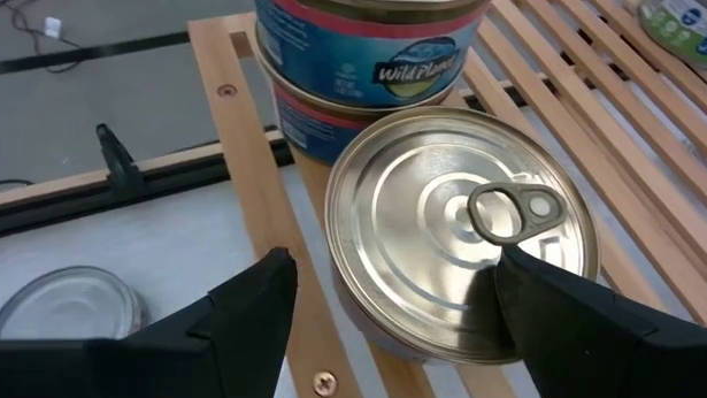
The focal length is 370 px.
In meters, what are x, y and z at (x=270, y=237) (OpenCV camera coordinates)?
(-0.033, 0.015, 0.150)

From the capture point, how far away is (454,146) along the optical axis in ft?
0.392

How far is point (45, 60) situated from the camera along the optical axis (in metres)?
1.450

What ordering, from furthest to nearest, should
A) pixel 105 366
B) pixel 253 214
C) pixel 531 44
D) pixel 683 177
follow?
pixel 531 44 → pixel 683 177 → pixel 253 214 → pixel 105 366

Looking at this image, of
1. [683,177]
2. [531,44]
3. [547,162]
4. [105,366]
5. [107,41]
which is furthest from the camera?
[107,41]

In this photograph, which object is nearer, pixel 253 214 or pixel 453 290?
pixel 453 290

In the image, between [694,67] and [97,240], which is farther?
[97,240]

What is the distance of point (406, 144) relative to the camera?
0.388ft

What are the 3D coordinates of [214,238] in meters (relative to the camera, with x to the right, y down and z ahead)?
(-0.119, 0.034, 0.321)

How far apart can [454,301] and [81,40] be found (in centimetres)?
194.8

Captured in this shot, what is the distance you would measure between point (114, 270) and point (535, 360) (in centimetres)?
31.9

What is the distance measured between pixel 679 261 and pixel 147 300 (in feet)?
1.109

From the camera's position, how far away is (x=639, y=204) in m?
0.177

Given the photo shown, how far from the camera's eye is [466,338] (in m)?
0.096

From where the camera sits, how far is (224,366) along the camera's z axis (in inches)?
2.46

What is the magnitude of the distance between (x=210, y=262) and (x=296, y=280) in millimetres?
234

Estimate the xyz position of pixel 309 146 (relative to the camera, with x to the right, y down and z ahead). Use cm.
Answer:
(-1.8, -2.2, 15.8)

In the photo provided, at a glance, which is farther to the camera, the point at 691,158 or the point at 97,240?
the point at 97,240

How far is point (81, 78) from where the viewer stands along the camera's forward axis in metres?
1.434

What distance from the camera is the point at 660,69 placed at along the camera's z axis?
0.229m

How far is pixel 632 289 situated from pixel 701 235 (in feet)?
0.160

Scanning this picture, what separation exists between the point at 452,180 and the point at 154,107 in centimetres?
153.3

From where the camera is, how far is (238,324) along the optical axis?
6.7 cm
